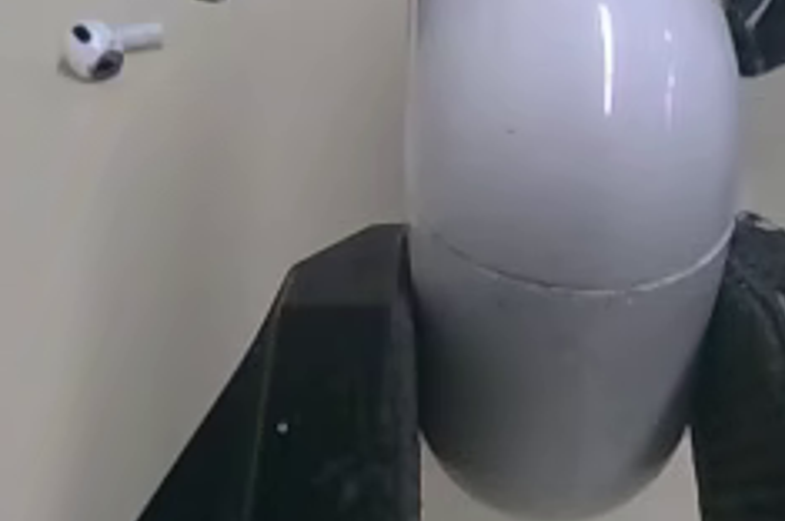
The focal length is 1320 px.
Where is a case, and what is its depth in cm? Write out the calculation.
Pixel: (576, 88)
Edge pixels: (405, 141), (735, 149)
Apparent size = √((735 − 405)² + (149 − 141)²) = 330 px
Physical size ≈ 2.0 cm
Distance = focal length × physical size / apparent size = 1320 × 2.0 / 330 = 8.0 cm
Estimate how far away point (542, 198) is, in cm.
7.5
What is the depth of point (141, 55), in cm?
38.0
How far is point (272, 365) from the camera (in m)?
0.073
